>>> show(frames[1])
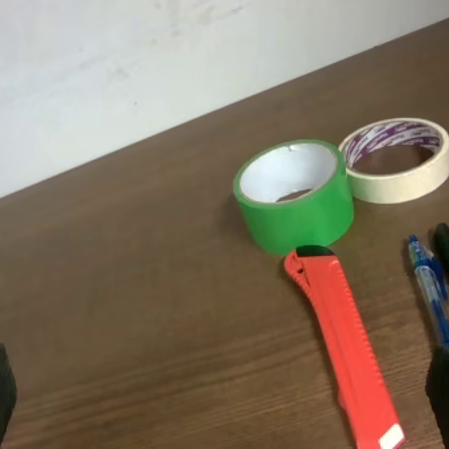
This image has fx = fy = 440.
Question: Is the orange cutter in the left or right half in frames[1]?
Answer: Right.

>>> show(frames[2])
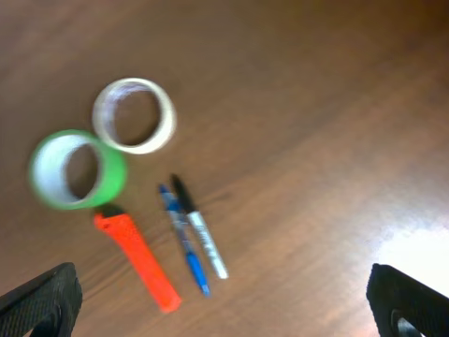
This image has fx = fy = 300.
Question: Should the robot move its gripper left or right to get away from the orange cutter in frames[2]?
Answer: Right.

